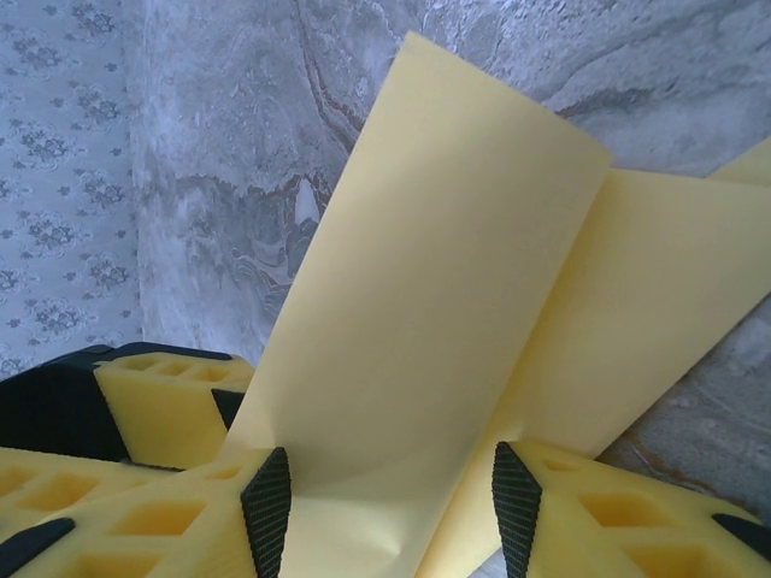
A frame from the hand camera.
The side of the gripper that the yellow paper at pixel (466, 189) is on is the right.
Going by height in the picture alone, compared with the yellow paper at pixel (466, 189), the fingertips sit lower.
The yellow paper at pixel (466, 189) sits 0.08 meters from the camera.
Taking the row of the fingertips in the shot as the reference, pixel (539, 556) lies below it.
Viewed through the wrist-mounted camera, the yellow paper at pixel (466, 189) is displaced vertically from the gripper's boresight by 0.05 meters up.
